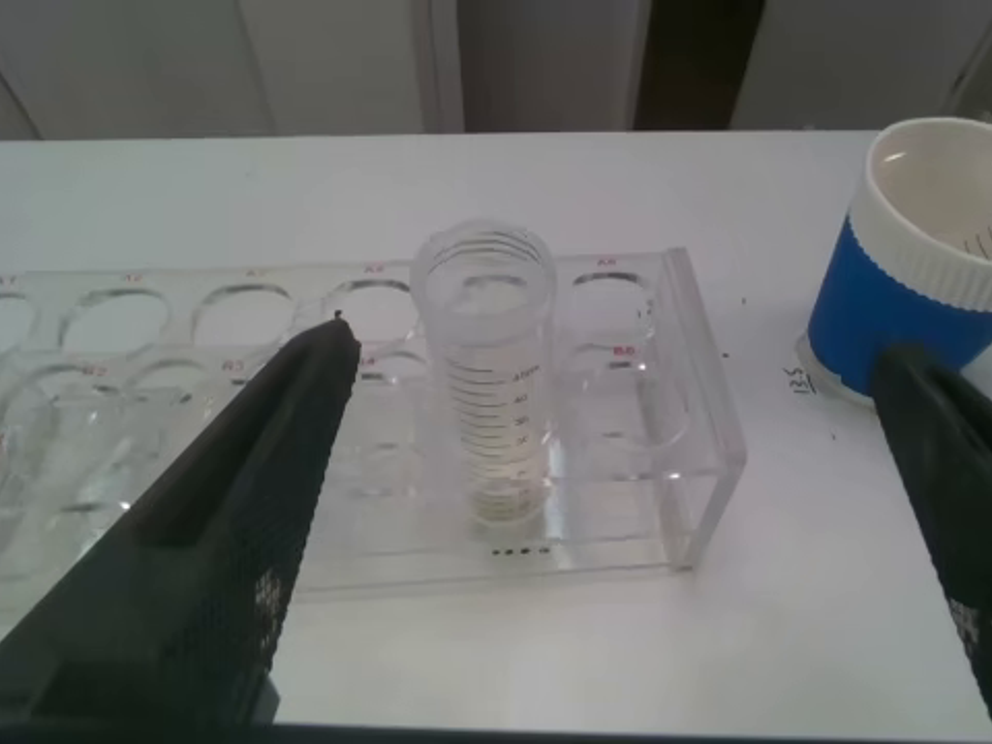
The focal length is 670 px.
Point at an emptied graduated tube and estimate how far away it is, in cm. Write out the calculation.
Position in the image: (484, 269)
Edge pixels: (435, 373), (548, 373)
Apparent size = 548 - 435 = 113 px
Real size ≈ 2.6 cm
Depth = focal length × real size / apparent size = 670 × 2.6 / 113 = 15.4 cm
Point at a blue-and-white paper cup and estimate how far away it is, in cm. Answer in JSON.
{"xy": [912, 290], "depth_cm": 21.3}
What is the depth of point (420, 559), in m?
0.221
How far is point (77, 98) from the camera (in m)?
1.060
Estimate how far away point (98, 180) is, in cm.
31.9
